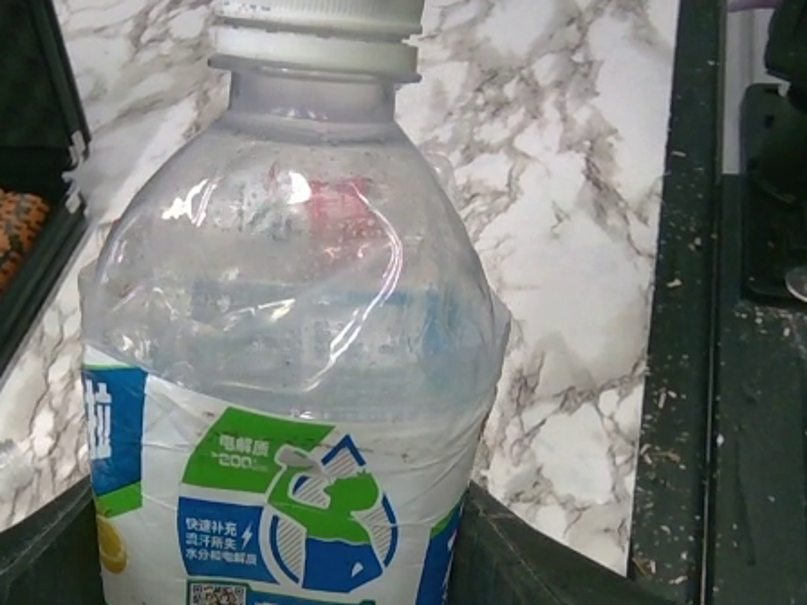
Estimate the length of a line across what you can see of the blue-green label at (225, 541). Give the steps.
True span ≈ 5.9 cm
Edge pixels: (97, 523), (446, 573)
Apparent span = √((446 − 97)² + (573 − 523)²) = 353 px
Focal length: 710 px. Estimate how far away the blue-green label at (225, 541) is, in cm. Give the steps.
Depth = focal length × true span / apparent span = 710 × 5.9 / 353 = 11.9 cm
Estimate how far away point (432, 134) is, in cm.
52.9
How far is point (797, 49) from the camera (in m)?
0.357
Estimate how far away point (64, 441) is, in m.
0.421
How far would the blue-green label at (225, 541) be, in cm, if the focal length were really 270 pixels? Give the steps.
Depth = focal length × true span / apparent span = 270 × 5.9 / 353 = 4.5 cm
